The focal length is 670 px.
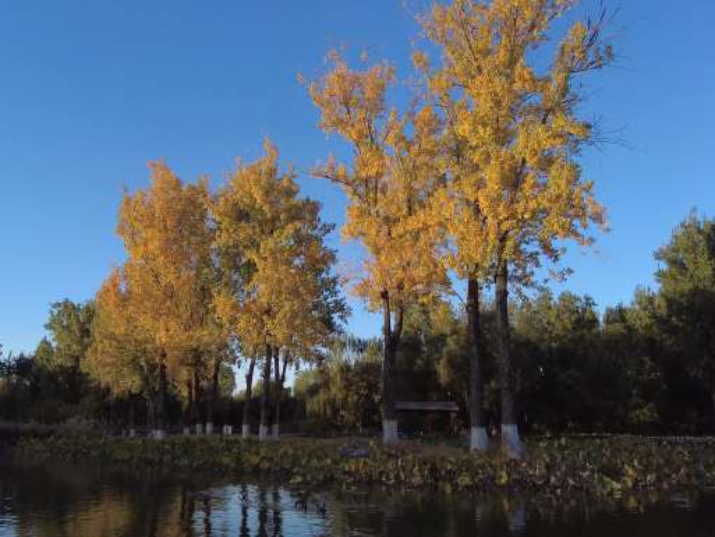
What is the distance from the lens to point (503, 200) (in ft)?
65.7

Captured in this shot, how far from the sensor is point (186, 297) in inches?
1207

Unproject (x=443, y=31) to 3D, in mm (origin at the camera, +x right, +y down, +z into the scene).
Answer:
(2797, -7725, 22064)

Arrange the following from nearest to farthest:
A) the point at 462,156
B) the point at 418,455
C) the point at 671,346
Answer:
the point at 418,455 < the point at 462,156 < the point at 671,346

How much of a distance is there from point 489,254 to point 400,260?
4.09 m

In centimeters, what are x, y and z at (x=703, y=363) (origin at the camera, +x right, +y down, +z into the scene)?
(2165, 596, 4369)

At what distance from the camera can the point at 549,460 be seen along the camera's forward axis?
18311 millimetres

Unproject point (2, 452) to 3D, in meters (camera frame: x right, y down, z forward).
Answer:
(-19.25, 9.98, 35.02)

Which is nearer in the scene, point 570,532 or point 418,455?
point 570,532

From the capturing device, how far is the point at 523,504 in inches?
594

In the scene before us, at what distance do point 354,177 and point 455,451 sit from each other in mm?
10871

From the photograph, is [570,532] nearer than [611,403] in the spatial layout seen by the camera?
Yes

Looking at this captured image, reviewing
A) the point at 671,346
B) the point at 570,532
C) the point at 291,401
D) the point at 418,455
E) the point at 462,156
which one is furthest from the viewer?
the point at 291,401

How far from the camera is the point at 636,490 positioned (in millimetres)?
17410

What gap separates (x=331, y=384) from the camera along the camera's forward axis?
154 feet

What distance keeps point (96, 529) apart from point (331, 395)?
1370 inches

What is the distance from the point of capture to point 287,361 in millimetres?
30895

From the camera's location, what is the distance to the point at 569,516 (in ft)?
44.7

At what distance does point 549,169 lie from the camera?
65.2 ft

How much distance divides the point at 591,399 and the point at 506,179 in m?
31.9

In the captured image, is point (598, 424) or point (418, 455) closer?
point (418, 455)

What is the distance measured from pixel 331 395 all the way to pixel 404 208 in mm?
25335

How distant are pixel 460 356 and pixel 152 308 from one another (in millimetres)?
23832
